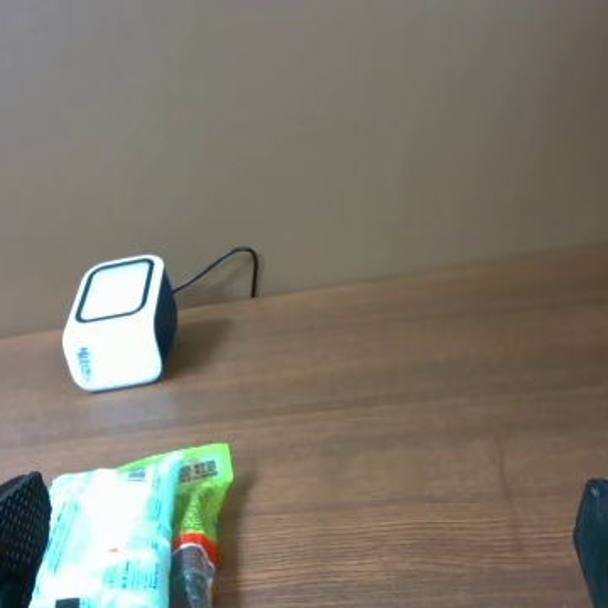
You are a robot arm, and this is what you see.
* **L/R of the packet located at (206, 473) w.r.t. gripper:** Left
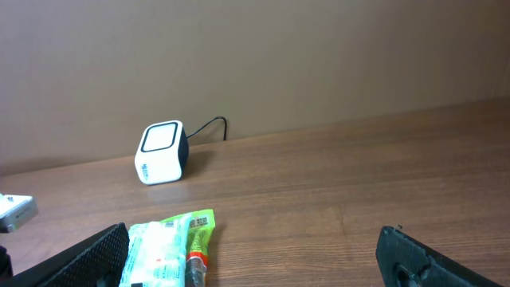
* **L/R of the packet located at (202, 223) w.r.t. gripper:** Left
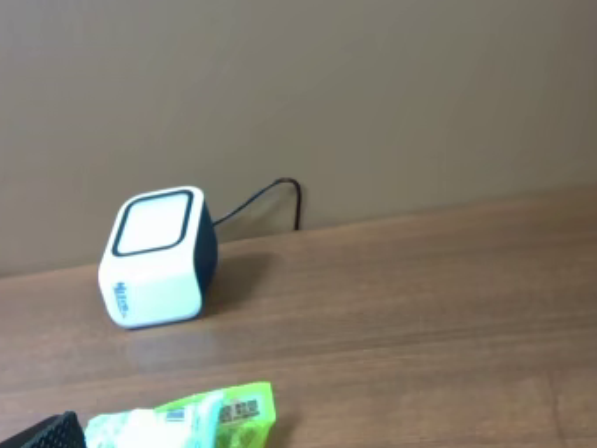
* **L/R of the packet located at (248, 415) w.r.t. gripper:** Left
